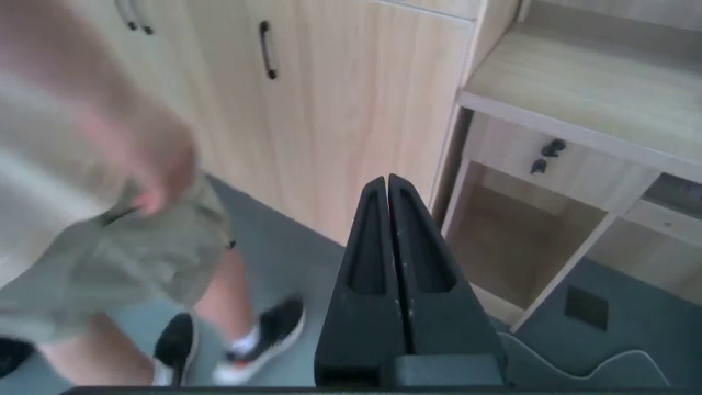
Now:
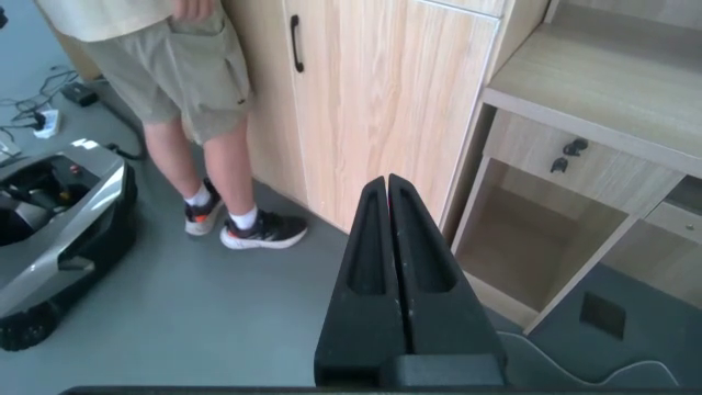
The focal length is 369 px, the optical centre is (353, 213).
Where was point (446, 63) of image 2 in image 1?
[421, 67]
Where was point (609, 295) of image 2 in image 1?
[592, 288]
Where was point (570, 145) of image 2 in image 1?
[549, 146]
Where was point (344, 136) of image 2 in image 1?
[322, 143]
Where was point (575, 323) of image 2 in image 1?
[560, 317]
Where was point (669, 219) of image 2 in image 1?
[648, 217]
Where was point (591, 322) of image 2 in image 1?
[576, 315]
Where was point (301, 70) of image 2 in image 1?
[273, 77]
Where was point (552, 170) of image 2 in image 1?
[532, 171]
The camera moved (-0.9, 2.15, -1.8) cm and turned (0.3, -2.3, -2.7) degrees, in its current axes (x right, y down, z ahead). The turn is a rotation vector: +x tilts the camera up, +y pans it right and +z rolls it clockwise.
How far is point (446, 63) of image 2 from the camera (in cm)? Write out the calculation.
Match in image 1: (421, 67)
Lens distortion: small
Without the rotation = (421, 67) rotated by (-0.3, 2.3, 2.7) degrees = (443, 72)
Shift in y = 72 - 63 = 9 px, too small to triangulate
Estimated depth: about 59.8 cm
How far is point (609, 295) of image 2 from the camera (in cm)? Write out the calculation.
Match in image 1: (592, 288)
Lens distortion: small
Without the rotation = (592, 288) rotated by (-0.3, 2.3, 2.7) degrees = (610, 304)
Shift in y = 304 - 295 = 9 px, too small to triangulate
Estimated depth: about 105.4 cm
